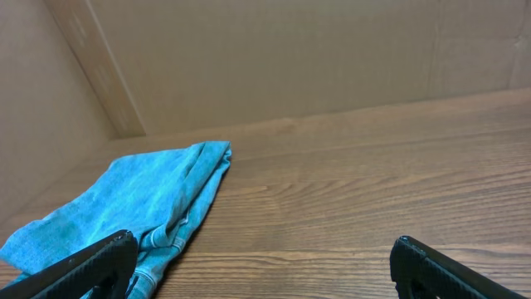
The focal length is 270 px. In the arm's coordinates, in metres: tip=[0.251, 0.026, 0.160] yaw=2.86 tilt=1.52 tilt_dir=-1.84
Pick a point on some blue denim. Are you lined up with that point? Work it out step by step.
Blue denim: at (150, 198)
Spot straight below the gripper: below the image
Error right in the image ≈ -0.189 m
Error up in the image ≈ 0.229 m
Image right, in the arm's axes = (cos(yaw), sin(yaw)) = (cos(2.86), sin(2.86)) = (-0.961, 0.278)
Image up, in the arm's axes = (-sin(yaw), cos(yaw)) = (-0.278, -0.961)
Move = error right × image right + error up × image up = -0.189 × (-0.961, 0.278) + 0.229 × (-0.278, -0.961) = (0.118, -0.273) m
Goal = tip + move = (0.251, 0.026) + (0.118, -0.273) = (0.369, -0.247) m
Length of the move = √(0.118² + (-0.273)²) = 0.297 m
Lined up (within 0.02 m)? 0.297 ≥ 0.02, so no
